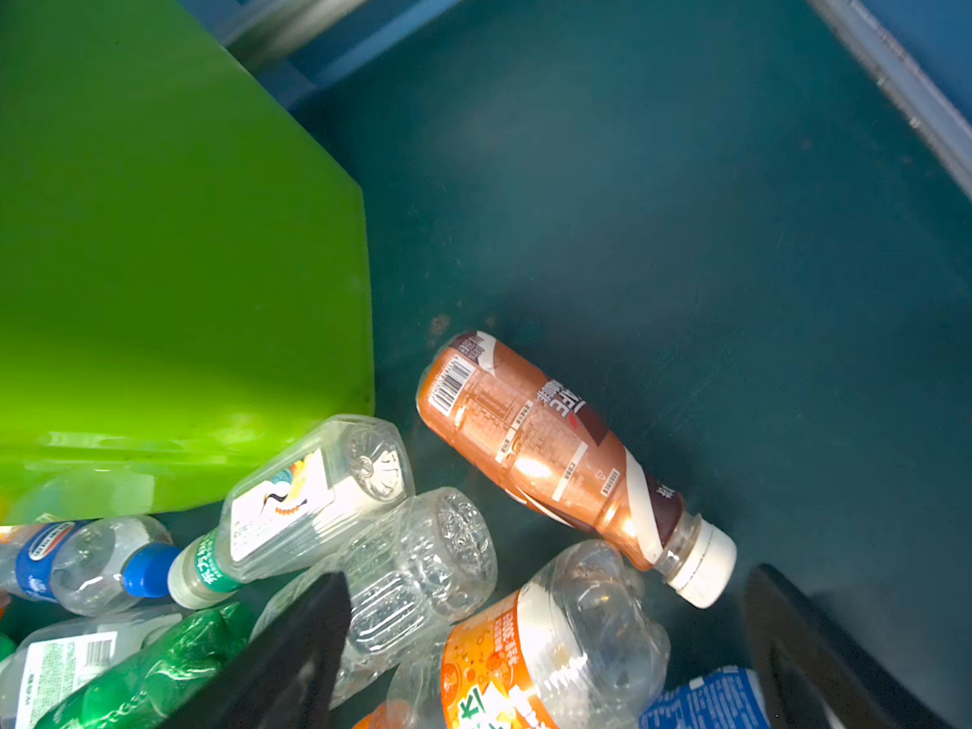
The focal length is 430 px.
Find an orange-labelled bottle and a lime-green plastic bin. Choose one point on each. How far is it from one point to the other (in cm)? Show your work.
Orange-labelled bottle: pixel (498, 409), depth ≈ 20.2 cm
Lime-green plastic bin: pixel (147, 335), depth ≈ 17.0 cm
Gap in the image plane ≈ 14.1 cm
Depth gap = 20.2 − 17.0 = 3.2 cm
Total distance = √(gap in the image plane² + depth gap²) = √(14.1² + 3.2²) = 14.5 cm
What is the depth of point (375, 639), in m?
0.196
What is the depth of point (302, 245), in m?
0.266
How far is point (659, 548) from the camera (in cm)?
18.4
